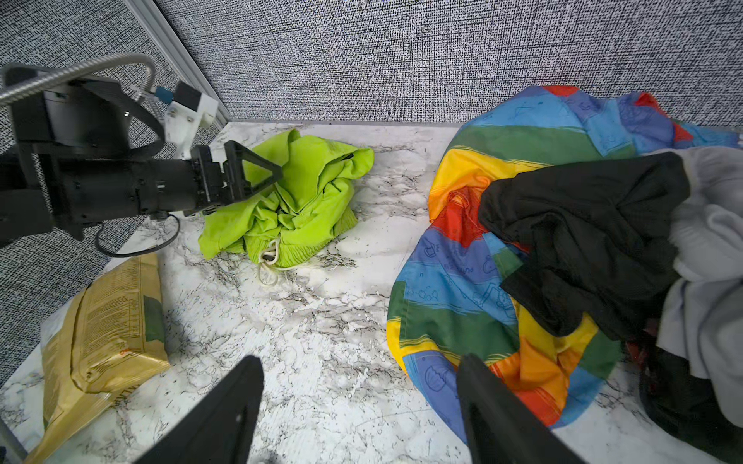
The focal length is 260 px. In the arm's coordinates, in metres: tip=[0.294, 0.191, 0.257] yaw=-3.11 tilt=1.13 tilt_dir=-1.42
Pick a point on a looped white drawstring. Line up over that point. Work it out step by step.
Looped white drawstring: at (269, 258)
Going straight down, the gripper lands at: (413, 411)
Gap right in the image ≈ -0.209 m
Gap up in the image ≈ 0.200 m
Image right, in the arm's axes = (cos(yaw), sin(yaw)) = (cos(-3.11), sin(-3.11)) = (-1.000, -0.032)
Image up, in the arm's axes = (-sin(yaw), cos(yaw)) = (0.032, -1.000)
Move = gap right · image right + gap up · image up = -0.209 · (-1.000, -0.032) + 0.200 · (0.032, -1.000) = (0.215, -0.193) m
Goal = tip + move = (0.294, 0.191) + (0.215, -0.193) = (0.509, -0.002) m
Distance to move = √(0.215² + (-0.193)²) = 0.289 m
Already lined up (within 0.02 m)? 0.289 ≥ 0.02, so no
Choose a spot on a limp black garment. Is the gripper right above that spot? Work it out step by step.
Limp black garment: at (583, 240)
Going straight down, the gripper lands at: (413, 411)
Gap right in the image ≈ 0.187 m
Gap up in the image ≈ 0.121 m
Image right, in the arm's axes = (cos(yaw), sin(yaw)) = (cos(-3.11), sin(-3.11)) = (-1.000, -0.032)
Image up, in the arm's axes = (-sin(yaw), cos(yaw)) = (0.032, -1.000)
Move = gap right · image right + gap up · image up = 0.187 · (-1.000, -0.032) + 0.121 · (0.032, -1.000) = (-0.183, -0.127) m
Goal = tip + move = (0.294, 0.191) + (-0.183, -0.127) = (0.111, 0.064) m
Distance to move = √((-0.183)² + (-0.127)²) = 0.223 m
Lined up (within 0.02 m)? 0.223 ≥ 0.02, so no
